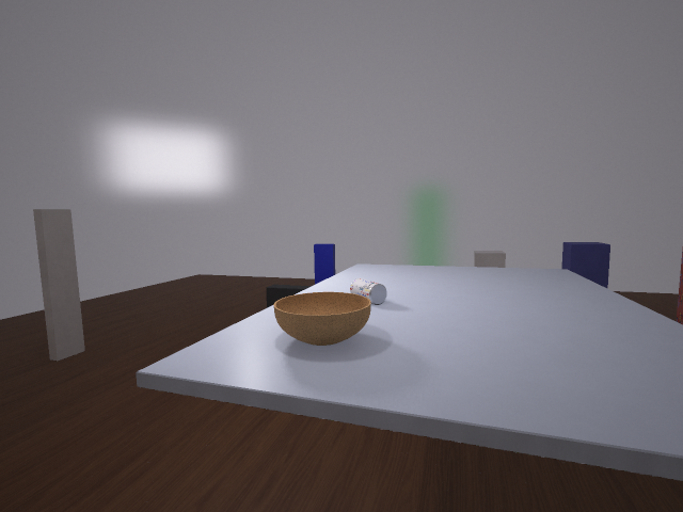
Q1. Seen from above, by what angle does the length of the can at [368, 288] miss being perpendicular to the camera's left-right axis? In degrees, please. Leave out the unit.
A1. 29

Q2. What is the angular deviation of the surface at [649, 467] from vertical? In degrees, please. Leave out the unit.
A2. 0

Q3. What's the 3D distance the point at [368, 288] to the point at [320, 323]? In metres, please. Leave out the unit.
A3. 0.41

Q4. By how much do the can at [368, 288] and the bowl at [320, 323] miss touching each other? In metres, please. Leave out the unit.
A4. 0.20

